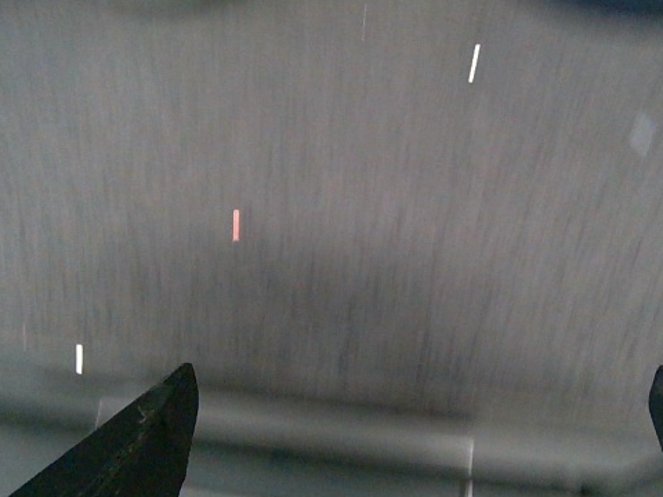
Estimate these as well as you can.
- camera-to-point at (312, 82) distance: 28 cm.
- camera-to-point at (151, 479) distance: 8 cm.
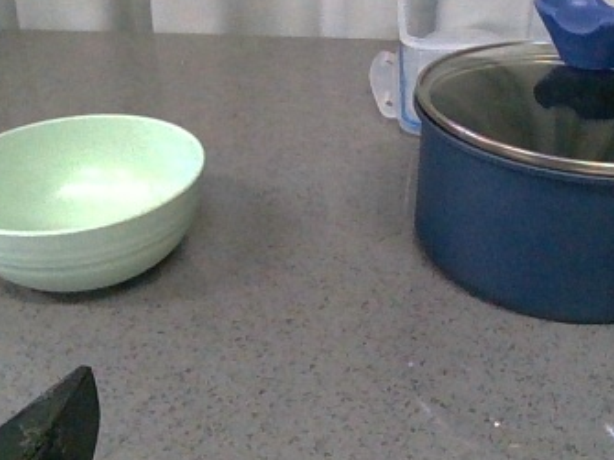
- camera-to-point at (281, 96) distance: 63 cm.
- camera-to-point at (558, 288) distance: 35 cm.
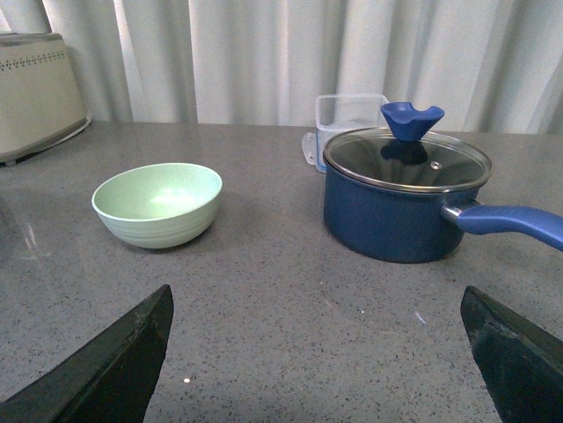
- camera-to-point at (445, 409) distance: 23 cm.
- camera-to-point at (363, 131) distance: 43 cm.
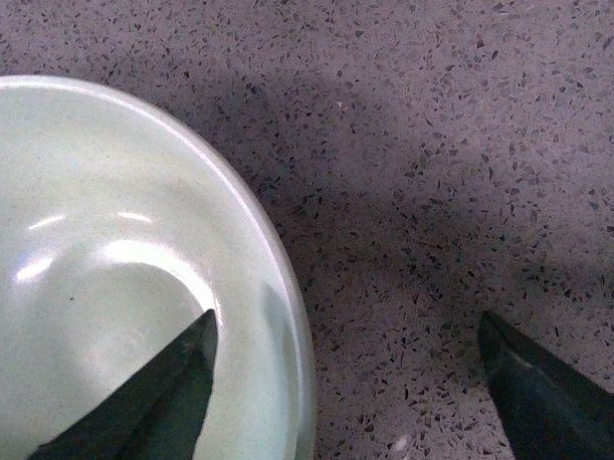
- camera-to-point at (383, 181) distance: 13 cm.
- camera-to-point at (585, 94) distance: 13 cm.
